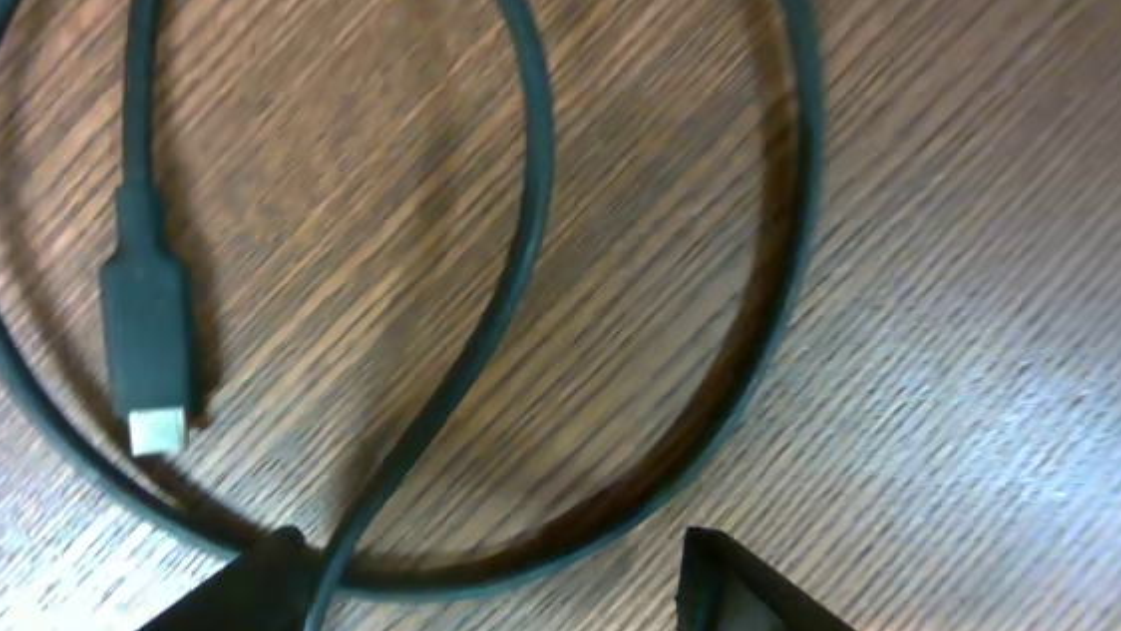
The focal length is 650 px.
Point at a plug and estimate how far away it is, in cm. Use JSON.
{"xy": [148, 330], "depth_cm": 10.1}
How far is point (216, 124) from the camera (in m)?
0.103
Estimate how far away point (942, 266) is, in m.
0.108
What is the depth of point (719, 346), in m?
0.107
